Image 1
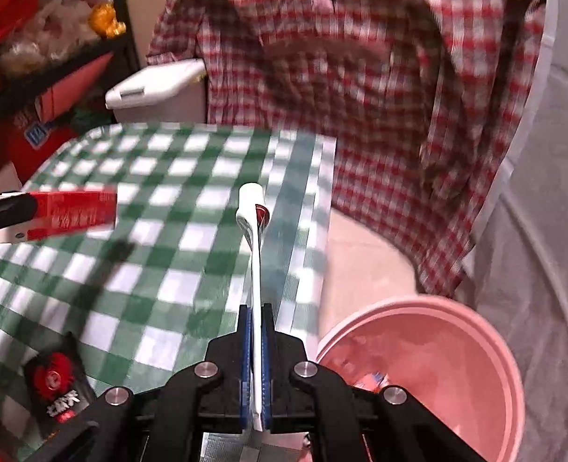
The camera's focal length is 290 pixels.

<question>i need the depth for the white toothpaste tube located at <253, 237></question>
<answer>About 12.4 cm</answer>
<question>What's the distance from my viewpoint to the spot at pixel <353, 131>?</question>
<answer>About 60.0 cm</answer>
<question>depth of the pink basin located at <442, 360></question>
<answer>About 28.9 cm</answer>
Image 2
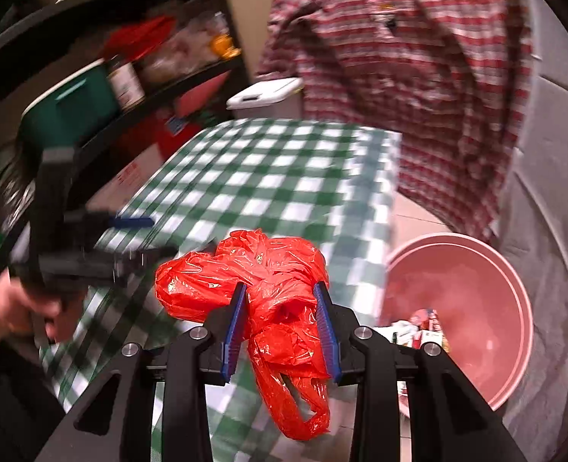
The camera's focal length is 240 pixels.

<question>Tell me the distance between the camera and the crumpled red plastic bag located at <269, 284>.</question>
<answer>About 11.6 cm</answer>
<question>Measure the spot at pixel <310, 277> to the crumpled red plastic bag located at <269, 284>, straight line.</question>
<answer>About 2.2 cm</answer>
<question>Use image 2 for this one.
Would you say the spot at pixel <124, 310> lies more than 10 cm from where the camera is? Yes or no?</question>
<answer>Yes</answer>
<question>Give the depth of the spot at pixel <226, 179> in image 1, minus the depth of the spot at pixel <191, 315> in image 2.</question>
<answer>20.5 cm</answer>
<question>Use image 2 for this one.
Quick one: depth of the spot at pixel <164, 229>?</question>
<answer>About 32.7 cm</answer>
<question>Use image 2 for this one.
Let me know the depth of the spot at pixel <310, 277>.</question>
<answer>About 12.2 cm</answer>
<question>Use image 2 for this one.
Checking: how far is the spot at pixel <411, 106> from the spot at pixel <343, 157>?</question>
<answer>About 34.7 cm</answer>
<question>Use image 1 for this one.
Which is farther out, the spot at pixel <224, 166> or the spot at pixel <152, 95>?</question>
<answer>The spot at pixel <152, 95></answer>
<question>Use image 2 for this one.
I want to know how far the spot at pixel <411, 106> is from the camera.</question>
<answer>About 49.4 cm</answer>
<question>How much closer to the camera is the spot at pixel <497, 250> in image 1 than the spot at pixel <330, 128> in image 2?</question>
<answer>13.9 cm</answer>
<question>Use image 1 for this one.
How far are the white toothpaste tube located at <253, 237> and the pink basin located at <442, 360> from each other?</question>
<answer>About 30.8 cm</answer>
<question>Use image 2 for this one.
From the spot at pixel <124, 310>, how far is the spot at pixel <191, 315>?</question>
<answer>About 19.9 cm</answer>
